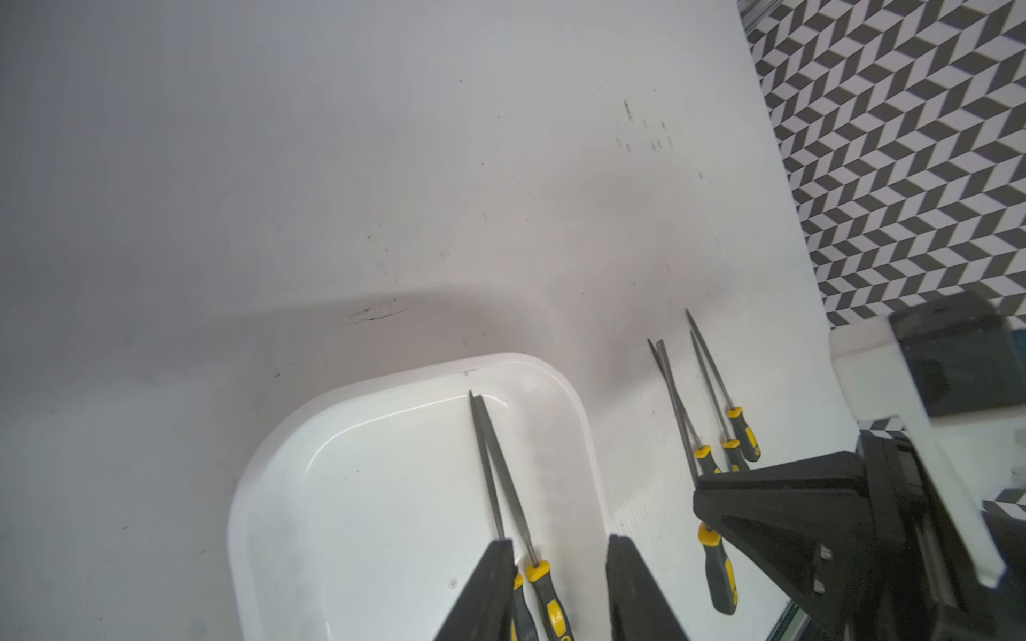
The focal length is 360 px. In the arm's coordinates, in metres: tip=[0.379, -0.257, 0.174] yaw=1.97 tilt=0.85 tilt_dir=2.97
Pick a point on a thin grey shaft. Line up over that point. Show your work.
Thin grey shaft: at (482, 410)
Where the gripper would land: (402, 467)
Error right in the image ≈ 0.055 m
Error up in the image ≈ 0.034 m
Image right, in the arm's axes = (cos(yaw), sin(yaw)) = (cos(1.97), sin(1.97)) = (-0.389, 0.921)
Image up, in the arm's axes = (-sin(yaw), cos(yaw)) = (-0.921, -0.389)
Move = error right * image right + error up * image up = 0.055 * (-0.389, 0.921) + 0.034 * (-0.921, -0.389) = (-0.053, 0.037) m
Target = tip + move = (0.379, -0.257) + (-0.053, 0.037) = (0.326, -0.220) m
Length of the move = sqrt((-0.053)^2 + 0.037^2) = 0.065 m
Lined up before moving (within 0.02 m)? 0.065 >= 0.02, so no
